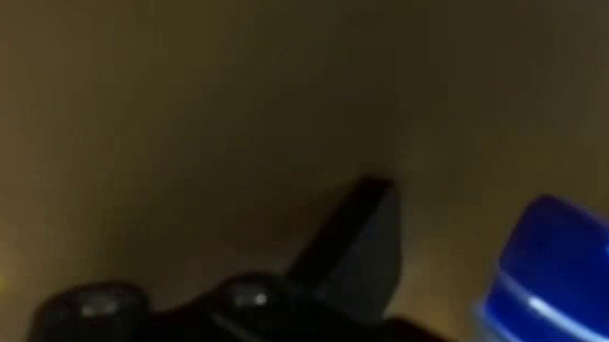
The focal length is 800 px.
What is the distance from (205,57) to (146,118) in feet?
0.041

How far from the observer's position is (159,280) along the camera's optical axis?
0.129m

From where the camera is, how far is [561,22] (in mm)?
172

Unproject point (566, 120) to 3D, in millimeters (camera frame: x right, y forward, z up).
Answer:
(61, 182, 12)

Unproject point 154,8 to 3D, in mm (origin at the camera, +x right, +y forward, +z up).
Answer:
(-20, 116, 23)

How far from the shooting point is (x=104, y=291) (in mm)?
116

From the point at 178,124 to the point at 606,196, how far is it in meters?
0.124

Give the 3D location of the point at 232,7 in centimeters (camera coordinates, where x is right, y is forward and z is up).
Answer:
(-1.1, 12.3, 2.5)

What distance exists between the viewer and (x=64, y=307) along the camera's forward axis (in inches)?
4.46

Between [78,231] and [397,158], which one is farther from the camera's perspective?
[397,158]

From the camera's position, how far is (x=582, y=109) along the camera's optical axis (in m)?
0.185

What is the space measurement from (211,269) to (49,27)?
45 mm

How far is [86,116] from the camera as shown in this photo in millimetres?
115

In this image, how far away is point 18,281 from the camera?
0.381 feet

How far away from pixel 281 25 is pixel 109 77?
0.028 m

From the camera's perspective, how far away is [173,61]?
0.394 ft

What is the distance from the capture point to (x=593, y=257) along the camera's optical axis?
0.150m

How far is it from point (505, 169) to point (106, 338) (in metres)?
0.097

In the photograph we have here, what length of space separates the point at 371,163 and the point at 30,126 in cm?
6.0
